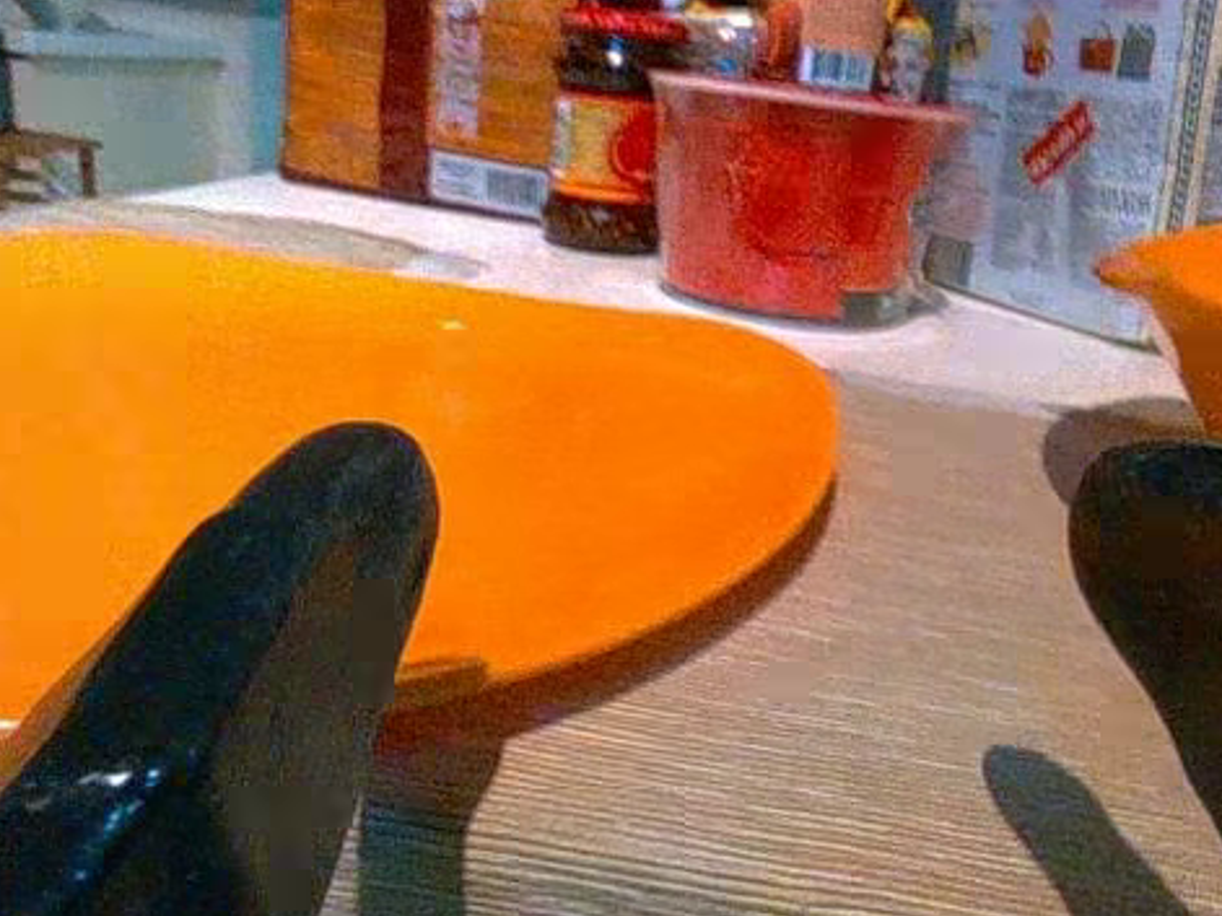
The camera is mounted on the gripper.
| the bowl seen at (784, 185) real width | 9.8 cm |
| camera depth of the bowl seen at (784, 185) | 37.1 cm |
